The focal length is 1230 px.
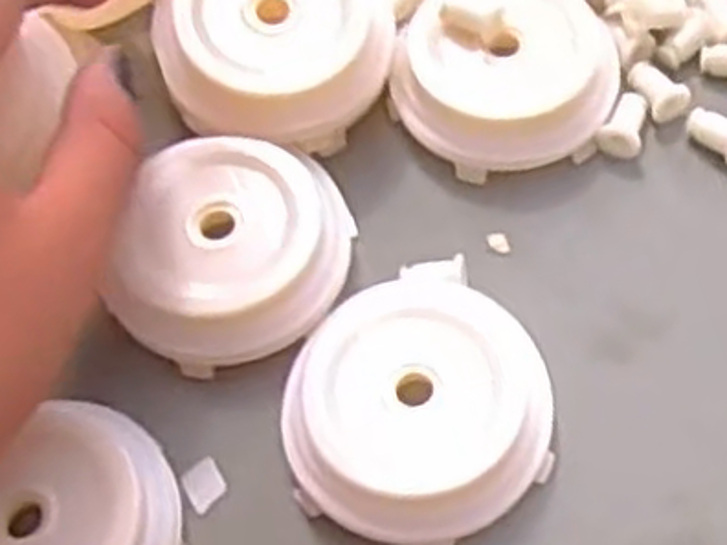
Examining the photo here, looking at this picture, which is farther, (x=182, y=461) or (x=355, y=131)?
(x=355, y=131)

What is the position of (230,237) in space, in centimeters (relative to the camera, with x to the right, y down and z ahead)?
(-3.1, -0.8, 29.0)

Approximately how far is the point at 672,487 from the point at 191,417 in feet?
0.355

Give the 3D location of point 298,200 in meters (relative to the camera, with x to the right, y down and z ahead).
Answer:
(-0.015, -0.017, 0.291)

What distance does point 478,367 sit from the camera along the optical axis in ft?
0.871

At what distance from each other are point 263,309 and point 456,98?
7.0 centimetres

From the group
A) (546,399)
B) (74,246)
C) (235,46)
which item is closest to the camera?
(74,246)

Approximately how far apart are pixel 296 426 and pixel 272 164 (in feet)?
0.210

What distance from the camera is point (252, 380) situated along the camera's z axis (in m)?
0.288

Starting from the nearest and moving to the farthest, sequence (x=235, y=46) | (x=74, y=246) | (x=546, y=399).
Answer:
(x=74, y=246)
(x=546, y=399)
(x=235, y=46)

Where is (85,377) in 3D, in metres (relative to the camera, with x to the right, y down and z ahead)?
(-0.064, 0.024, 0.292)

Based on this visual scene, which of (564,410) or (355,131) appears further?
(355,131)

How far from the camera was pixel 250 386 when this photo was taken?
0.286 m

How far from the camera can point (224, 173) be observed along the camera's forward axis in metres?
0.295

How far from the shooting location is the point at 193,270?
284 millimetres

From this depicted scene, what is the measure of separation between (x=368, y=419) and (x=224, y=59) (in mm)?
96

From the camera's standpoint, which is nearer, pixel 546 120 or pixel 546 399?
pixel 546 399

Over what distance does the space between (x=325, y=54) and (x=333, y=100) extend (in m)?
0.011

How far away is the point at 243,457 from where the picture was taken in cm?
27.8

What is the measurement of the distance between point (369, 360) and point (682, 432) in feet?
0.237

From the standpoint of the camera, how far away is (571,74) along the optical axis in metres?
0.307

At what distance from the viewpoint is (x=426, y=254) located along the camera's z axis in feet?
0.982

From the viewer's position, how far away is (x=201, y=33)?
29.9 centimetres
